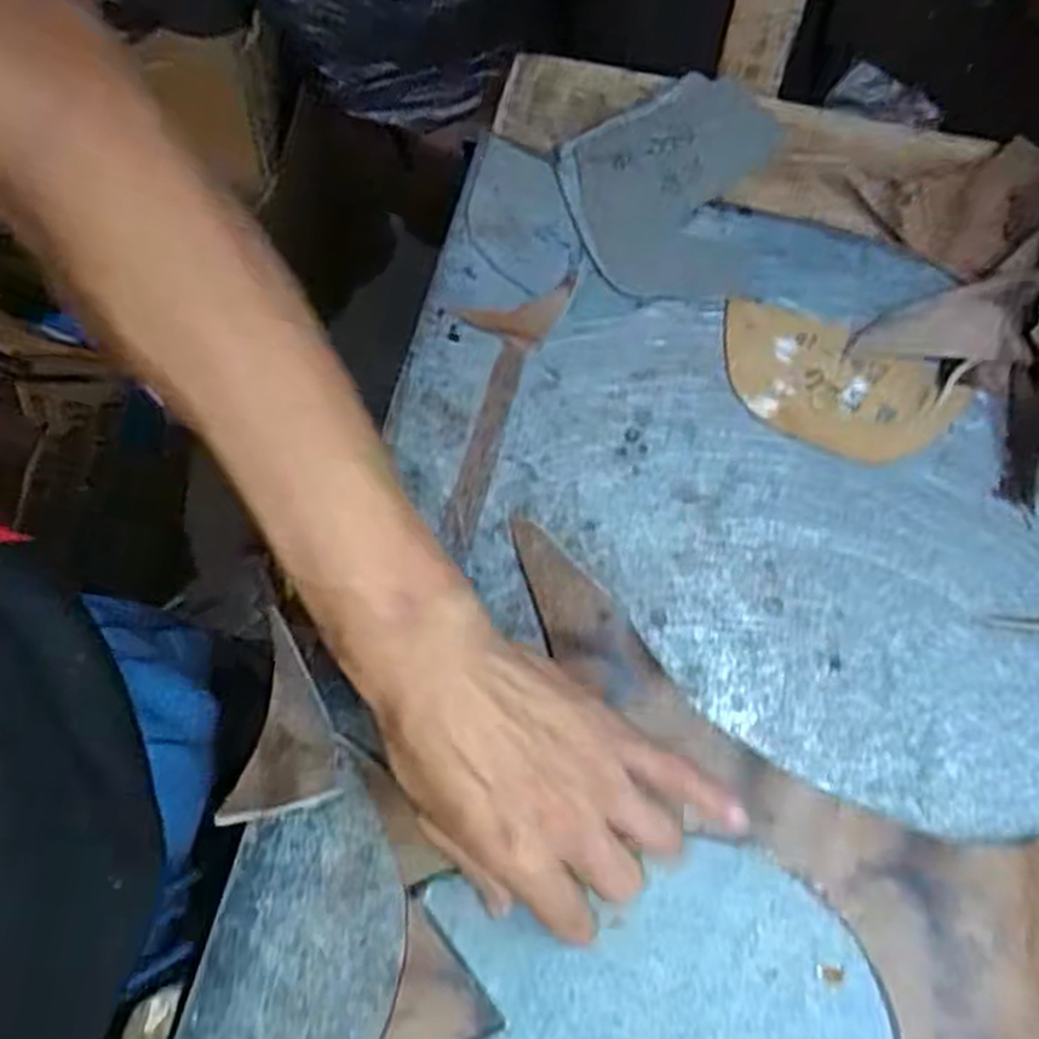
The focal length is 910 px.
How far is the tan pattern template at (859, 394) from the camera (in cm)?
48.5
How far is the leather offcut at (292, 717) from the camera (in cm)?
41.4
